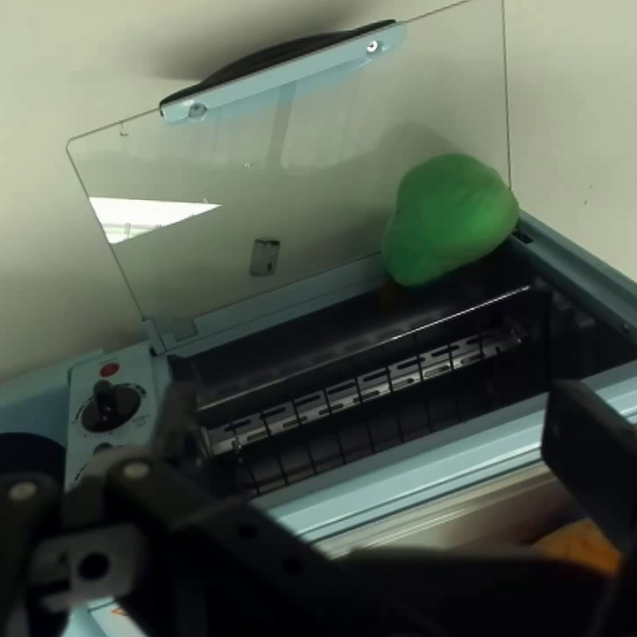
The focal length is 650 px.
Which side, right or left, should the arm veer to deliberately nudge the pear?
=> right
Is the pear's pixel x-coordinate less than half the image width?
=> no
